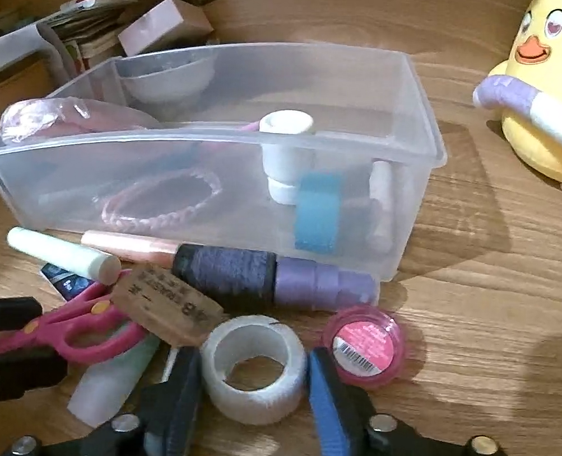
Between the surface at (3,213) and the surface at (54,404), which is further from where the shot was taken?
Answer:
the surface at (3,213)
From the surface at (488,375), how far is the surface at (78,308) (mm)?
Answer:
190 mm
When you look at this picture and think about how far things are from the camera, which would you say is nearer, the surface at (78,308) or the surface at (321,400)?
Answer:
the surface at (321,400)
How far does the camera sit from the surface at (488,375) (mm)?
Answer:
122 mm
From where this photo was taken, how far away is the surface at (449,302) (mm)?
Answer:
152 mm
Need depth of the surface at (214,216) from the camera. Use mm.
Answer:
160 mm
